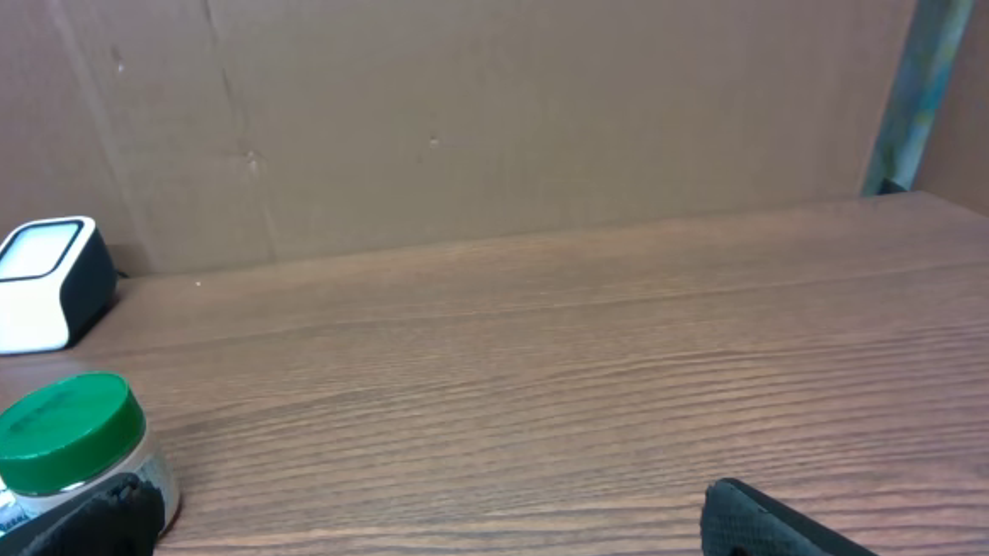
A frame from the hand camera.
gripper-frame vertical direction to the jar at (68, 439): down
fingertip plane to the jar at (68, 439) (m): 0.134
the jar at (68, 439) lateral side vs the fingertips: left
